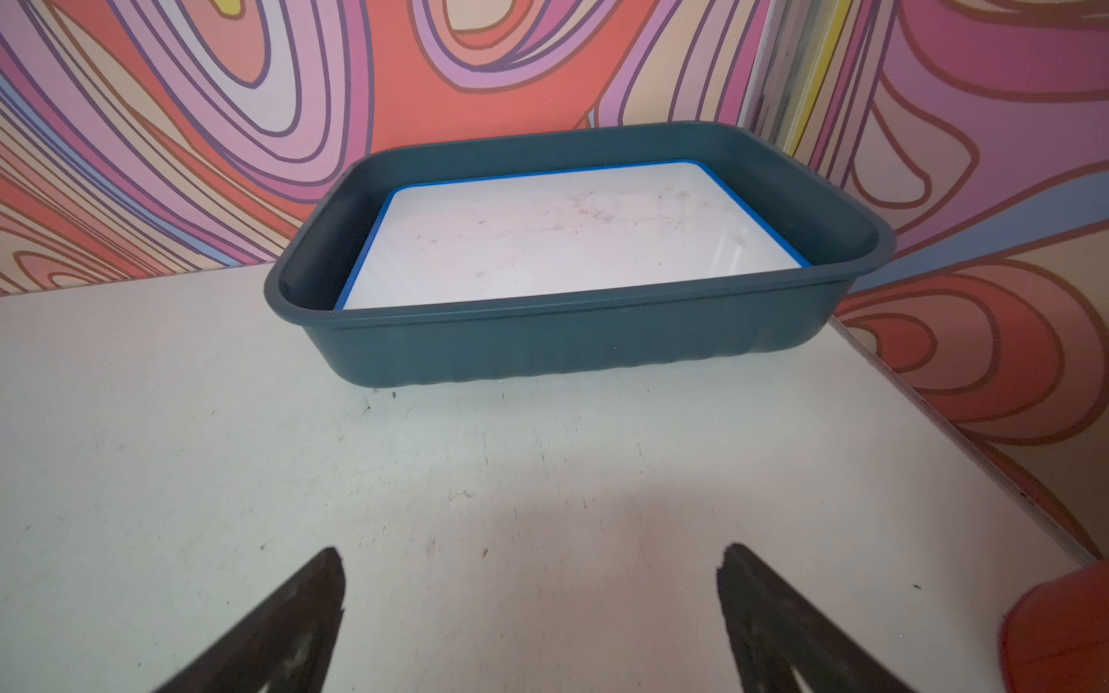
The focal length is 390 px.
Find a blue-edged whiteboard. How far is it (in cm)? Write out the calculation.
Location: (591, 229)
Edge pixels: (361, 251), (756, 214)
Span in the image = √((756 − 361)² + (251 − 214)²) = 397 px
True span ≈ 30.4 cm
Distance from the camera = focal length × true span / span in the image = 390 × 30.4 / 397 = 29.9 cm
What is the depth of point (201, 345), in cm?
29.9
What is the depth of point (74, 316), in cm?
33.9
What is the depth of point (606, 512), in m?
0.193
